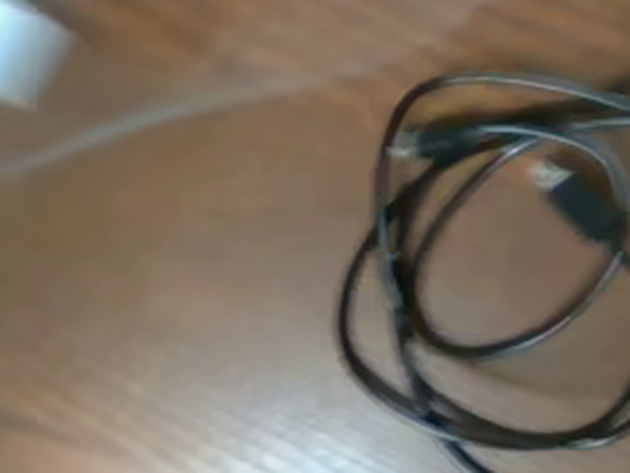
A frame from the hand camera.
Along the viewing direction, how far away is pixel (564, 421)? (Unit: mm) The depth is 323 mm.
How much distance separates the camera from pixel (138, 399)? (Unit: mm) That's 380 mm.
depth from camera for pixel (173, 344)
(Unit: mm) It's about 378 mm away.
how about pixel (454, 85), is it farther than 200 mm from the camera yes
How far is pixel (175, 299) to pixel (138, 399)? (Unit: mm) Looks like 51 mm.
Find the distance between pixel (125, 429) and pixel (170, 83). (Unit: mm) Roughly 165 mm in a straight line.
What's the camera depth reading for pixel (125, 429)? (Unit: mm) 381 mm from the camera.
